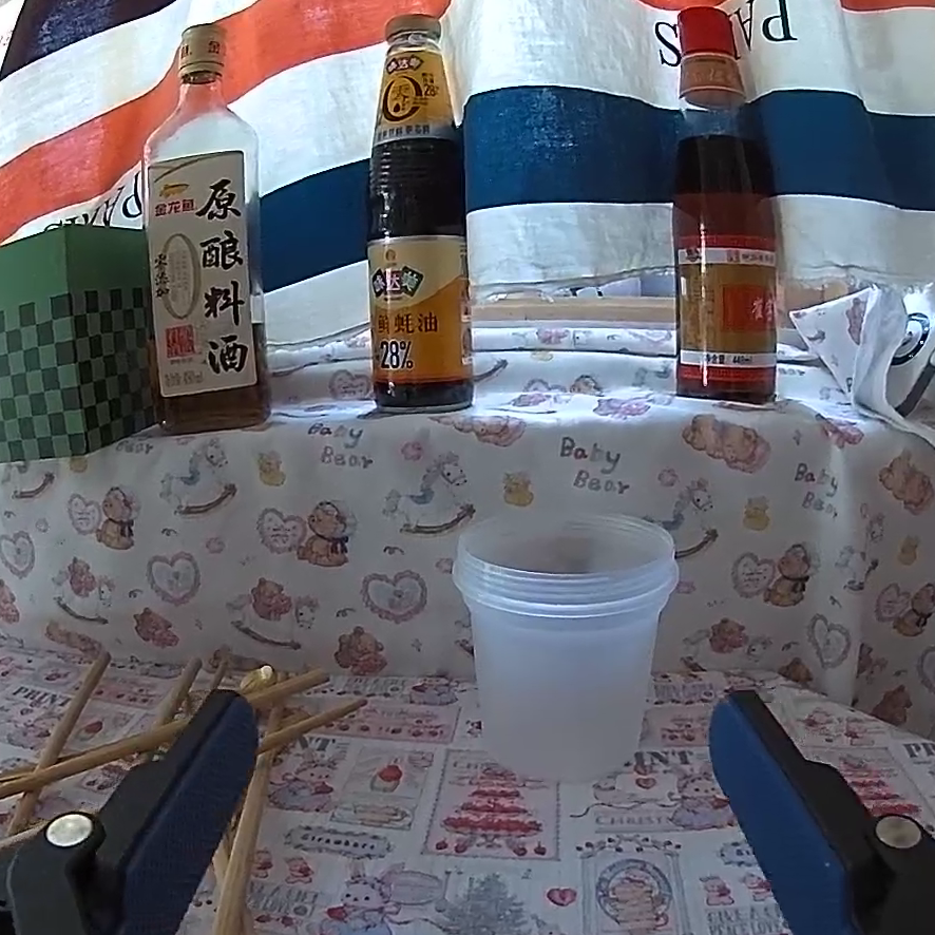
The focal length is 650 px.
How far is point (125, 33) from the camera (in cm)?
32.1
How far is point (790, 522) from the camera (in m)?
0.336
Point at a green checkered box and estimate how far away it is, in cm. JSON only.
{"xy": [23, 343], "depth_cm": 29.6}
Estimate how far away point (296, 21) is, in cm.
31.1
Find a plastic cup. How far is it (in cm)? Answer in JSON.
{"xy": [569, 596], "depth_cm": 24.3}
